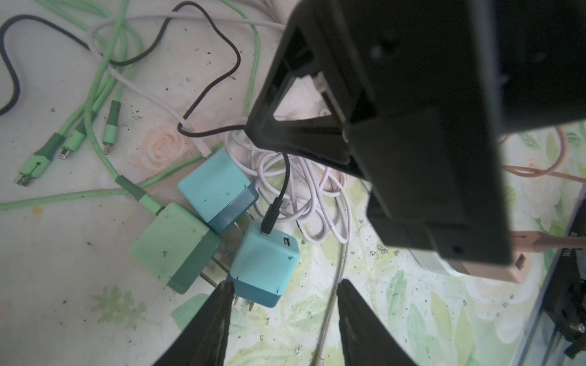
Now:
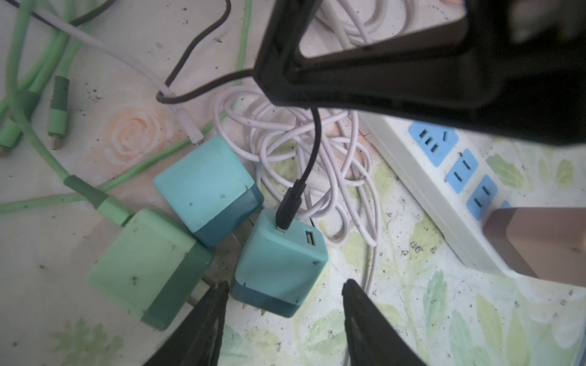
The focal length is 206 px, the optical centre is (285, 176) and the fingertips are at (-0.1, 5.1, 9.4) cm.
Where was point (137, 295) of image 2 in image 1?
[166, 264]
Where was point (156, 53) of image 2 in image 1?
[185, 85]
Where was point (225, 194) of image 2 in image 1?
[229, 192]
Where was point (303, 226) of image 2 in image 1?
[281, 233]
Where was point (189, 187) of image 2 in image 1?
[203, 187]
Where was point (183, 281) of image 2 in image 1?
[199, 258]
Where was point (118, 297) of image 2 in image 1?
[152, 265]
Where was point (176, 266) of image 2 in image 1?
[195, 245]
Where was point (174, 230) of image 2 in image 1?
[194, 218]
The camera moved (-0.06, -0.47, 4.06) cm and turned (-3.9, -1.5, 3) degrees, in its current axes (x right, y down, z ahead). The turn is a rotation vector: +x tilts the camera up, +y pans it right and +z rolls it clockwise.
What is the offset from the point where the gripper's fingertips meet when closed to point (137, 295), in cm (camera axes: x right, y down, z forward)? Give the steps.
Same point in image 1: (166, 264)
Lens distortion: small
Without the rotation = (166, 264) rotated by (3.9, 1.5, -3) degrees = (180, 252)
Parallax in x = 180 - 137 = 43 px
Pixels from centre = 180 - 285 = -105 px
Depth = (focal length * move right - pixels from centre * move ahead) / parallax = (206 * (-0.06) - (-105) * 4.06) / 43 = (-12.36 - (-426.3)) / 43 = 413.94 / 43 = 9.6 cm
Right of the camera ~ -6.9 cm
Down from the camera ~ 5.2 cm
From the fingertips = (right, down, depth) - fingertips = (-6.9, 5.2, 9.6) - (-0.1, 5.1, 9.4) = (-6.8, 0.1, 0.2) cm
Between the fingers? no
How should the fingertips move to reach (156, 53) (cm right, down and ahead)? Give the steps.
Same point in image 1: (185, 85)
Lens distortion: small
Without the rotation = (185, 85) rotated by (3.9, 1.5, -3) degrees = (183, 74)
Parallax in x = 183 - 156 = 27 px
Pixels from centre = 183 - 285 = -102 px
Depth = (focal length * move right - pixels from centre * move ahead) / parallax = (206 * (-0.06) - (-102) * 4.06) / 27 = (-12.36 - (-414.12)) / 27 = 401.76 / 27 = 14.9 cm
Right of the camera ~ -9.4 cm
Down from the camera ~ -8.3 cm
From the fingertips = (right, down, depth) - fingertips = (-9.4, -8.3, 14.9) - (-0.1, 5.1, 9.4) = (-9.3, -13.4, 5.5) cm
Between the fingers? no
